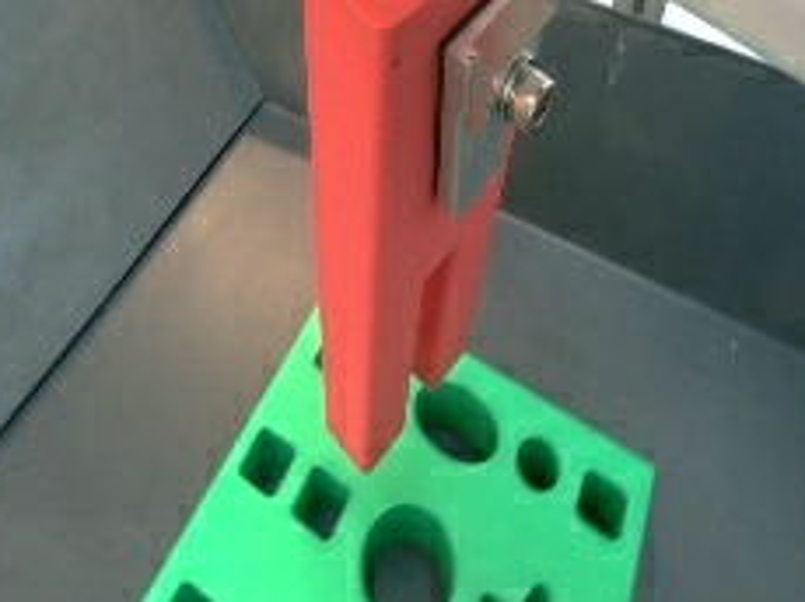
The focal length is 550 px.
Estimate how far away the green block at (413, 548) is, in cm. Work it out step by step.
Actual size ≈ 24.4 cm
Edge pixels: (198, 507), (632, 590)
Size in pixels = √((632 − 198)² + (590 − 507)²) = 442 px
Depth = focal length × actual size ÷ size in pixels = 550 × 24.4 ÷ 442 = 30.4 cm
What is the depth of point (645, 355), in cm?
42.1
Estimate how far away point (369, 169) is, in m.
0.12
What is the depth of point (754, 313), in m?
0.43
